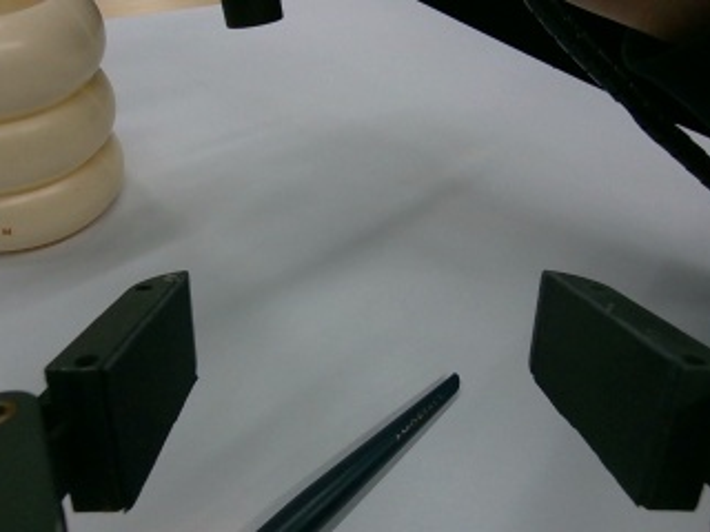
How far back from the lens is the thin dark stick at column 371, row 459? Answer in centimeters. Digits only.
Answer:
17.5
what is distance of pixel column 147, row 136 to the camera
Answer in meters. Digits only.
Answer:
0.286
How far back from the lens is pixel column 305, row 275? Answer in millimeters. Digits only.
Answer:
237
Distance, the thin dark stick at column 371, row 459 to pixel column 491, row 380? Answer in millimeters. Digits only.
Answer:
73
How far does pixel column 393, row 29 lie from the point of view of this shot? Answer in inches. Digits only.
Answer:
19.7
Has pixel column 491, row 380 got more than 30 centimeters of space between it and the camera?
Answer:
No
